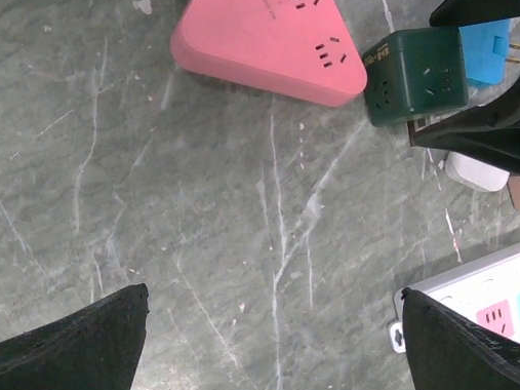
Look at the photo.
Q1. The distance from the gripper fingertips to the blue plug at <483, 36> is what (centimeters)? No need to be exact. Number only.
A1. 33

Q2. How far does the arm still need to advance before the fingertips are even with the pink triangular socket block at <269, 41> (centimeters)? No need to be exact. Number only.
A2. 20

Q3. How distant is the white plug at <478, 174> from the gripper fingertips (centimeters)? No need to be exact. Number only.
A3. 28

Q4. The pink triangular socket block at <269, 41> sideways from the fingers: how far (centimeters)? No need to be exact.
A4. left: 1

Q5. Looking at this photo, what's the depth of the dark green adapter at <414, 62> (centimeters)? No need to be exact. Number only.
A5. 30

